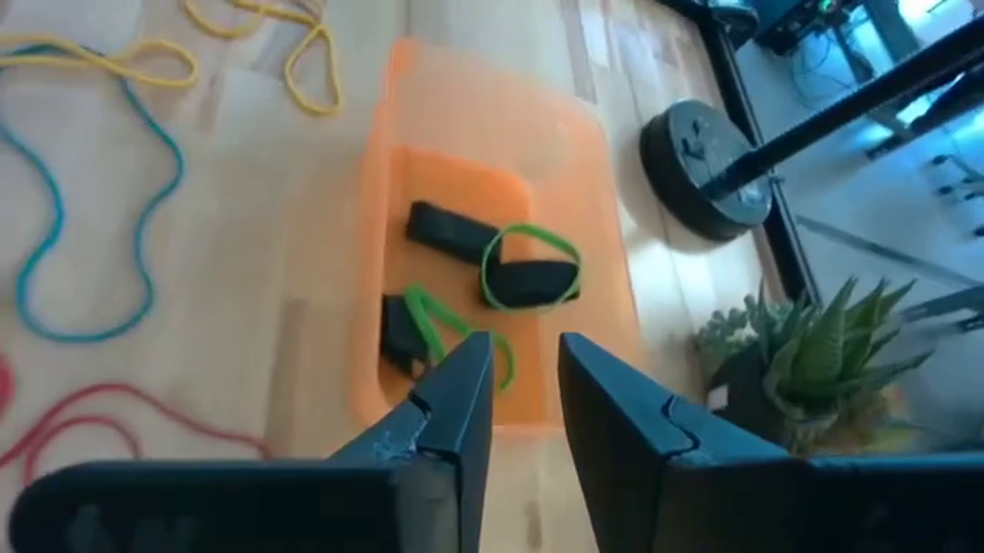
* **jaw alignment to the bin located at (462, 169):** left 2.8 centimetres and up 0.6 centimetres
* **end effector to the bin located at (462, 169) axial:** 22.0 centimetres
